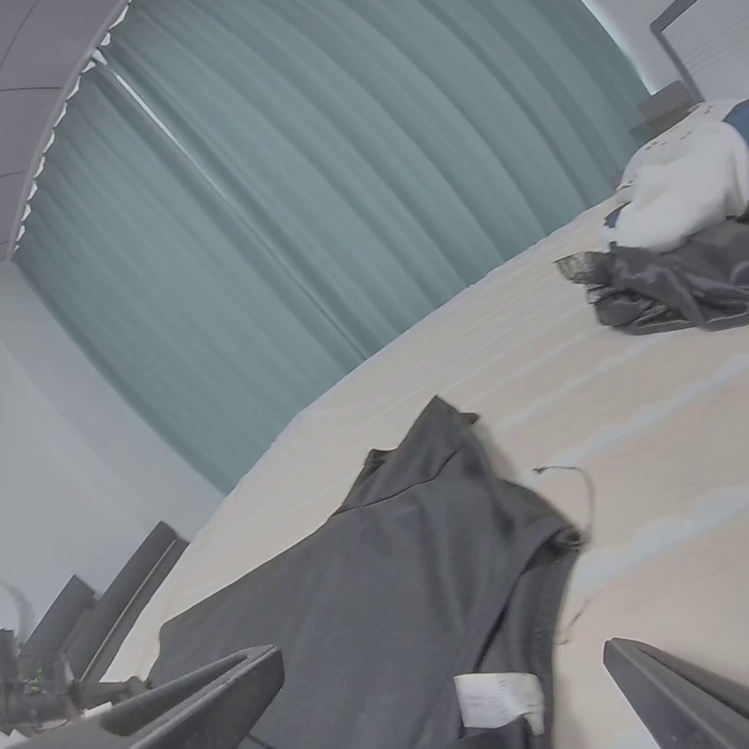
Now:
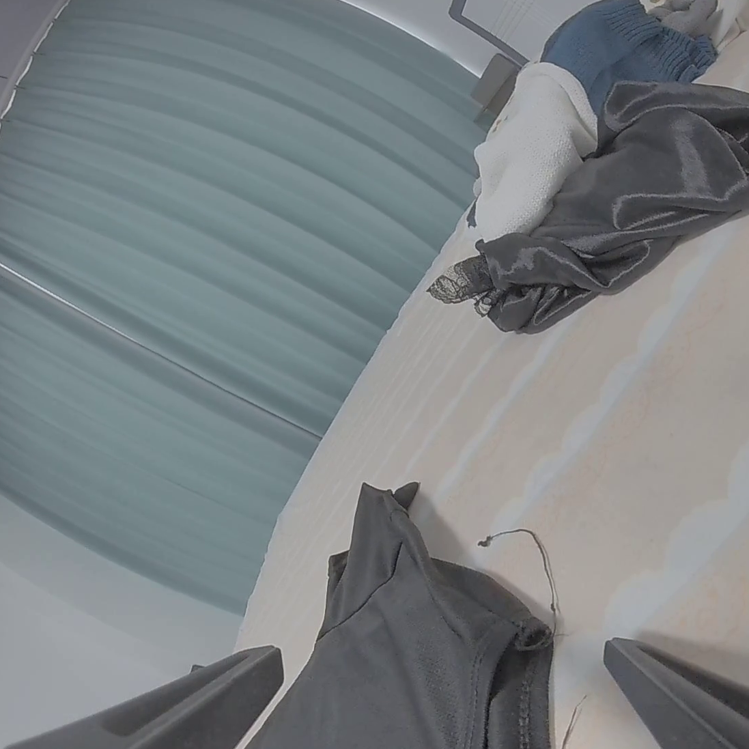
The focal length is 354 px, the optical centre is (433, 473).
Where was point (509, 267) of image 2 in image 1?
[633, 273]
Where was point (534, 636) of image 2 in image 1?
[572, 536]
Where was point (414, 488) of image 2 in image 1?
[475, 417]
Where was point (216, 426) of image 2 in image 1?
[271, 309]
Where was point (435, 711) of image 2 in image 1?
[456, 583]
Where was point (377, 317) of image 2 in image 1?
[462, 267]
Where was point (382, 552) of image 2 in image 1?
[431, 456]
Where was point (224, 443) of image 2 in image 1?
[272, 328]
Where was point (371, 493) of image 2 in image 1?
[440, 405]
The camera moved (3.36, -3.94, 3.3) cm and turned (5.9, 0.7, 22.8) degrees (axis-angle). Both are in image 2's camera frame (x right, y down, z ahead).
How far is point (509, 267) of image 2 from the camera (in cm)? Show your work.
Match in image 1: (633, 273)
Lens distortion: too large to triangulate
Depth by eye: about 21.1 cm
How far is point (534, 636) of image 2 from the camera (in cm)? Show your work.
Match in image 1: (572, 536)
Lens distortion: too large to triangulate
Depth by eye: about 11.6 cm
